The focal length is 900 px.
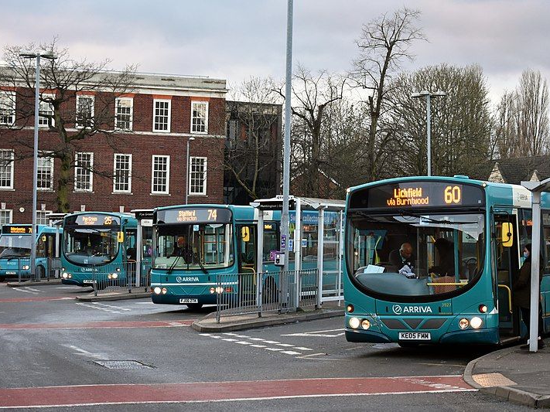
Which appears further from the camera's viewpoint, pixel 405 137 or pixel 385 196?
pixel 405 137

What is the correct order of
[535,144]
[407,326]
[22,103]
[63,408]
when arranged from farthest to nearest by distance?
[535,144], [22,103], [407,326], [63,408]

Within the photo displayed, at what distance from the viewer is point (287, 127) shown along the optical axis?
23.9 m

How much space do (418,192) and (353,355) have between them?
311cm

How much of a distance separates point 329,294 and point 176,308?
16.5 feet

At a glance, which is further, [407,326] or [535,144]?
[535,144]

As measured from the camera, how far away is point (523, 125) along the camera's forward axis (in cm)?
7768

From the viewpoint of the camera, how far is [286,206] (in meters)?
23.2

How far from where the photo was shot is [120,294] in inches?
1244

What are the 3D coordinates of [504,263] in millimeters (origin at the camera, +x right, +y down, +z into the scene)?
(3900, 985, 15282)

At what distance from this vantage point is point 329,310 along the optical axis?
24.2m

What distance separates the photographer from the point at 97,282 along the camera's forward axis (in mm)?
33665

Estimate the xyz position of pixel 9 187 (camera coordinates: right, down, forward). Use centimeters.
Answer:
(-1841, -129, 6220)

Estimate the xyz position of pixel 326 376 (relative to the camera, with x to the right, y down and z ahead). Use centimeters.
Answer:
(75, 248, 1305)

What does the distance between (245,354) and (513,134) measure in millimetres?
63660

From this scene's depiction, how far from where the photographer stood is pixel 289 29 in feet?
78.5

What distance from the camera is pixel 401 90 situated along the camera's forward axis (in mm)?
49715

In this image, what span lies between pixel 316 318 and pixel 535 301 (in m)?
9.10

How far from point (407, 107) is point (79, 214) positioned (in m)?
17.7

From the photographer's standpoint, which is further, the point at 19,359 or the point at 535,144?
the point at 535,144

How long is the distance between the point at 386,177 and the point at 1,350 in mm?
32078

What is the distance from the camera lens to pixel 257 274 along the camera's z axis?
22.7 m

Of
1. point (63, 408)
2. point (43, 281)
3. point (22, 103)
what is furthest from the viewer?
point (22, 103)
